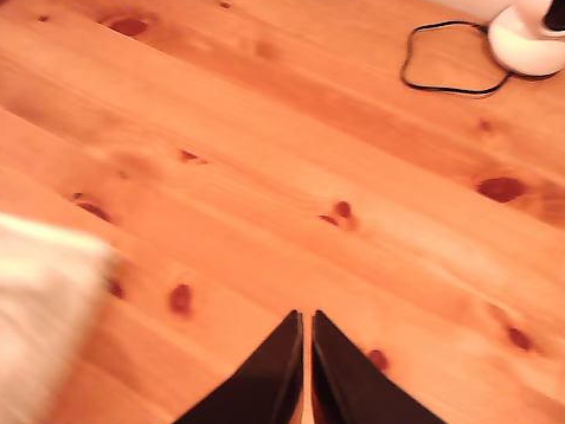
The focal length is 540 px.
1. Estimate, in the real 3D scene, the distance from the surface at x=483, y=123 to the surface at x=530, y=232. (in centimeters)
12.2 cm
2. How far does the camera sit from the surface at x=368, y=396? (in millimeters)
89 mm
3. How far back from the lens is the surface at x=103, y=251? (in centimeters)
42.9 cm
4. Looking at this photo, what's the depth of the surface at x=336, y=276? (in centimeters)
41.9 cm
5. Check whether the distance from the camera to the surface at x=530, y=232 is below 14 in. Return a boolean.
False
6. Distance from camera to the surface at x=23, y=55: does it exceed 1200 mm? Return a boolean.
False
